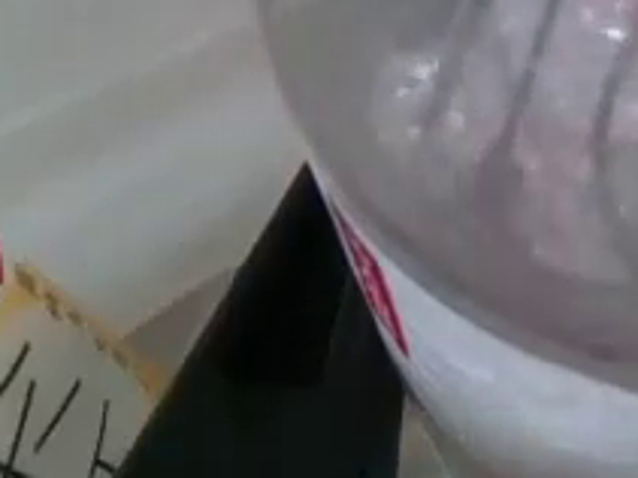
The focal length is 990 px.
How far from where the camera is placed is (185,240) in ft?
0.684

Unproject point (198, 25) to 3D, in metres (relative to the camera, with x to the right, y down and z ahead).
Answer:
(-0.025, -0.046, 0.220)

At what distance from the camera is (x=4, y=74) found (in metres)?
0.209

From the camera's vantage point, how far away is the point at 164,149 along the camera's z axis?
21.0 centimetres

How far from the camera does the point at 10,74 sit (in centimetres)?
20.9

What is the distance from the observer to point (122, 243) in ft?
0.675

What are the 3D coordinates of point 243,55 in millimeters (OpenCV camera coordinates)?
(-15, -39, 220)

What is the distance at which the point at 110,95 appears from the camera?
0.696 feet

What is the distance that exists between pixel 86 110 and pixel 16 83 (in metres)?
0.013

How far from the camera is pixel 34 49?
212 mm

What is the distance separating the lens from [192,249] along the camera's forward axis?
21.0 cm

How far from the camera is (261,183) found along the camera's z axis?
0.211 metres

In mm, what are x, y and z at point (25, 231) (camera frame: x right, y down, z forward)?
(-52, -2, 204)
